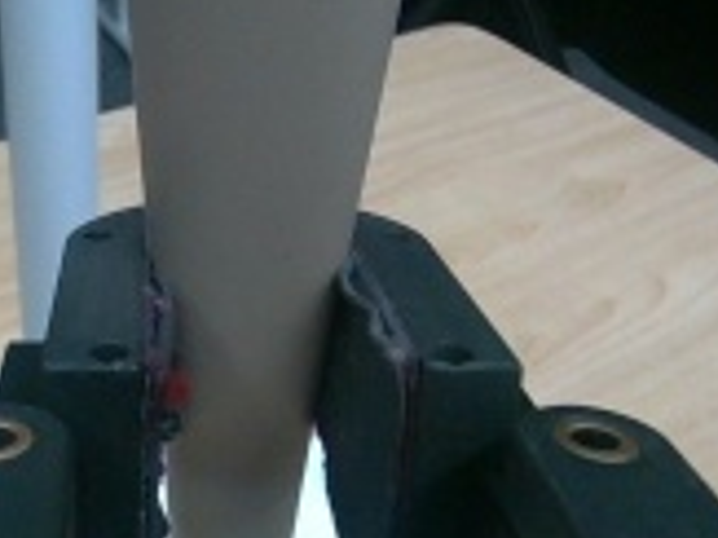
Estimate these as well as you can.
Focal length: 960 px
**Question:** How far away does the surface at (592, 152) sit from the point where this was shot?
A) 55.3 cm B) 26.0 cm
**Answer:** A

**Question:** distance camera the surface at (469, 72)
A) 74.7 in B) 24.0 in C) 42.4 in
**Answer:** B

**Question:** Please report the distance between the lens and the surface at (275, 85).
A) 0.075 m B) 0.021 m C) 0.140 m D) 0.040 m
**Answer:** A

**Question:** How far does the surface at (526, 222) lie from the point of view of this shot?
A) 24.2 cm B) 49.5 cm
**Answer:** B

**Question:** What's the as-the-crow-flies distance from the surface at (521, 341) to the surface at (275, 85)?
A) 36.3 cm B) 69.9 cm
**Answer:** A

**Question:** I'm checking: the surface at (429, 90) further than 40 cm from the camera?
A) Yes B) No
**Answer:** A

